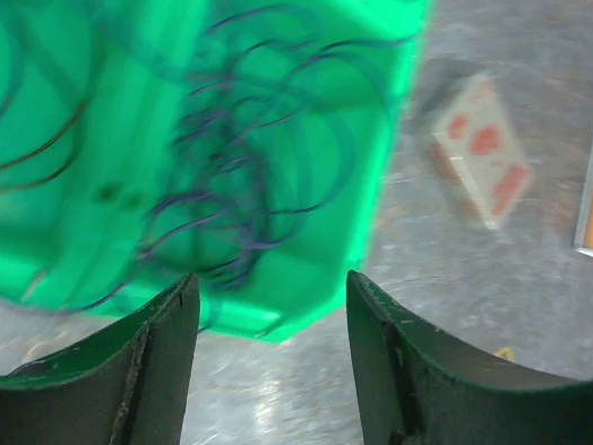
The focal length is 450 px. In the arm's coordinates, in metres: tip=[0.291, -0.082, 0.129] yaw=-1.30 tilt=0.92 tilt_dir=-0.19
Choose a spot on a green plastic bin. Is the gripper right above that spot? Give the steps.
Green plastic bin: at (10, 250)
Spot straight below the gripper: (168, 251)
Offset right in the picture ~ -0.075 m
Offset up in the picture ~ 0.008 m
Picture right, in the arm's axes = (cos(yaw), sin(yaw)) = (cos(-1.30), sin(-1.30)) = (0.267, -0.964)
Picture up, in the arm's axes = (-sin(yaw), cos(yaw)) = (0.964, 0.267)
Move = offset right * picture right + offset up * picture up = -0.075 * (0.267, -0.964) + 0.008 * (0.964, 0.267) = (-0.012, 0.074) m
Goal = tip + move = (0.291, -0.082) + (-0.012, 0.074) = (0.279, -0.008) m
Distance to move = sqrt((-0.012)**2 + 0.074**2) = 0.075 m
Lined up (within 0.02 m)? 0.075 >= 0.02, so no
